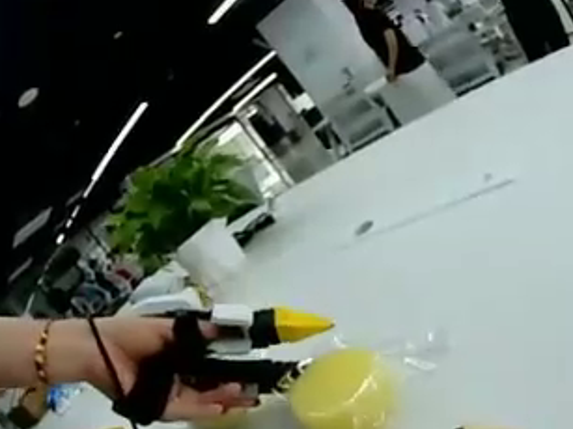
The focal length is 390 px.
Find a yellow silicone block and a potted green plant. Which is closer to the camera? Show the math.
Yellow silicone block: at (346, 398), depth ≈ 25.6 cm
Potted green plant: at (180, 198), depth ≈ 85.1 cm
Depths: 25.6 < 85.1
Closer to the camera: yellow silicone block
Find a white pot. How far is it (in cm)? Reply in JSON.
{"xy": [211, 258], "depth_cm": 90.2}
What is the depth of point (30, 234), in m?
4.90
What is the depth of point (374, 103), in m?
3.32
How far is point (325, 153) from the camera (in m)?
5.04
